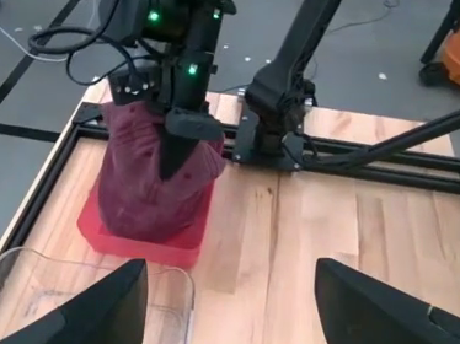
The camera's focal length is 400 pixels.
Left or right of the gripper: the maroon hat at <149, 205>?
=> Left for the maroon hat at <149, 205>.
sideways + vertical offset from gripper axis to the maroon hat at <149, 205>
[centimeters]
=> It's 7.8 cm left and 12.7 cm down in the gripper's frame.
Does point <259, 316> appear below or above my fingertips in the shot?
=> In the shot, point <259, 316> is below the fingertips.
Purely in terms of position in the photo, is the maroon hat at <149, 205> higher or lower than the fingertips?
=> The maroon hat at <149, 205> is higher in the photo.
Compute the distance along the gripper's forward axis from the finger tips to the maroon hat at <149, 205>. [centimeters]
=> Something like 42.3 cm.
